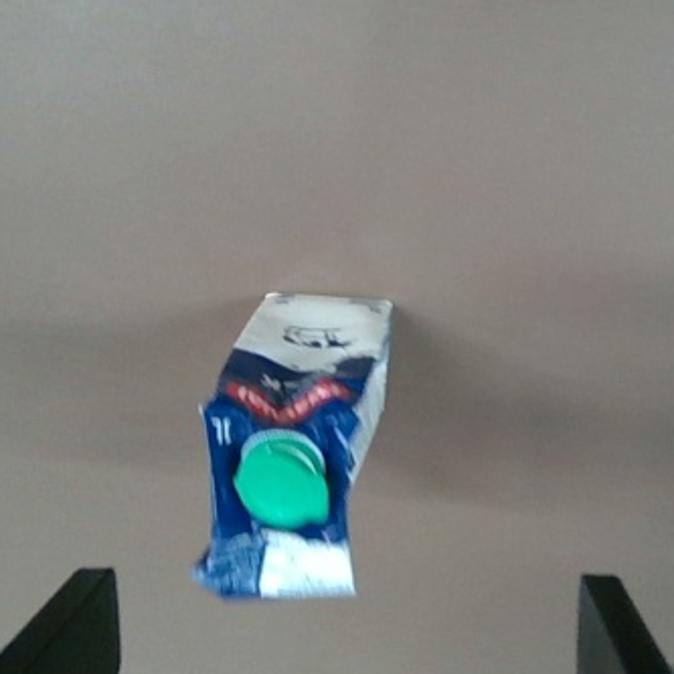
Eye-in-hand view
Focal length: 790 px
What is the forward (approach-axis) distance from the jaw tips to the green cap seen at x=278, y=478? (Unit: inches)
About 4.8 inches.

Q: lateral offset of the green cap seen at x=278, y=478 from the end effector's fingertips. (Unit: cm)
Left: 3.5 centimeters.

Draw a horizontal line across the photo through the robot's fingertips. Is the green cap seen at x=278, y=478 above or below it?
Above.

